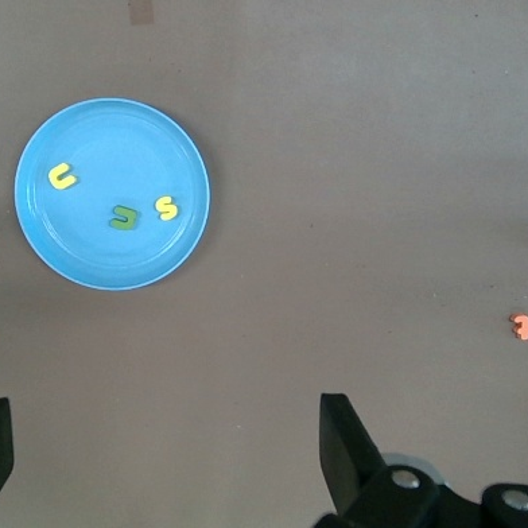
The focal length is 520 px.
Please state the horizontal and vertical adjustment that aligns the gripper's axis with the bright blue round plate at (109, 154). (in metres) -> left by 0.087; up by 0.087
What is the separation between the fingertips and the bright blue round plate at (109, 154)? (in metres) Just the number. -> 0.407
